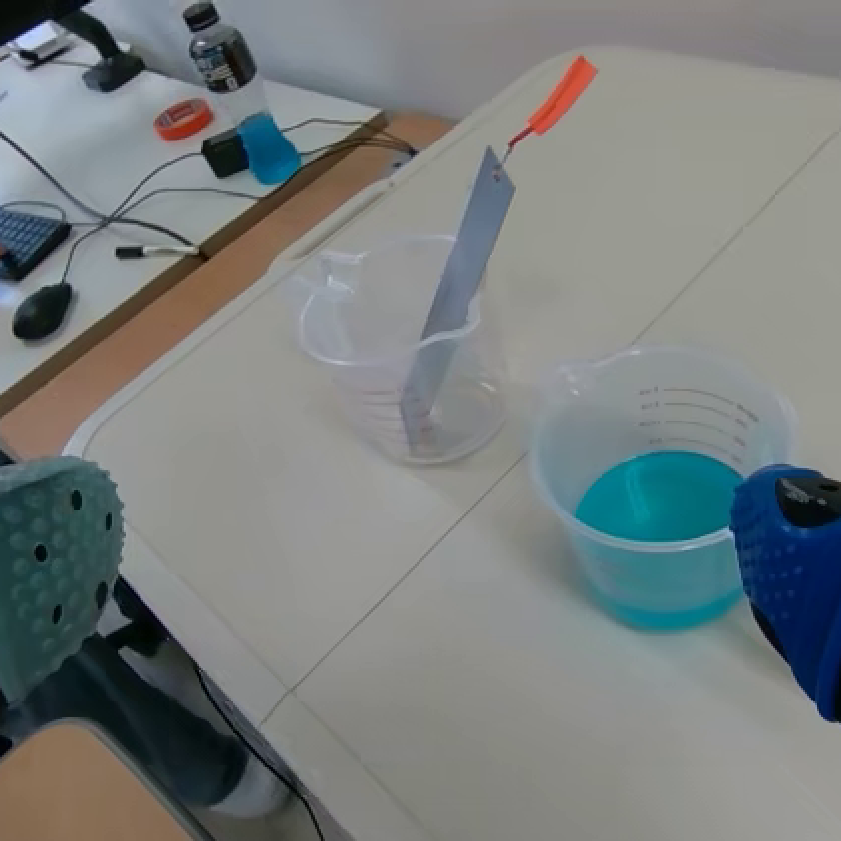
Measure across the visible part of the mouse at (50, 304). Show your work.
Real size ≈ 9.5 cm
Endpoints: (18, 337), (70, 285)
Size in the image = √((70 - 18)² + (337 - 285)²) = 74 px
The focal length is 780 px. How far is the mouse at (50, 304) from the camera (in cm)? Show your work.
Distance from the camera = focal length × real size / size in the image = 780 × 9.5 / 74 = 100.1 cm
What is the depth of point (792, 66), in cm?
71.2
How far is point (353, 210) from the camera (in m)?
0.607
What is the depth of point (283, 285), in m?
0.552
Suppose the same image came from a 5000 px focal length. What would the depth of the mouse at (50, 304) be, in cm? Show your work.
Distance from the camera = focal length × real size / size in the image = 5000 × 9.5 / 74 = 641.9 cm
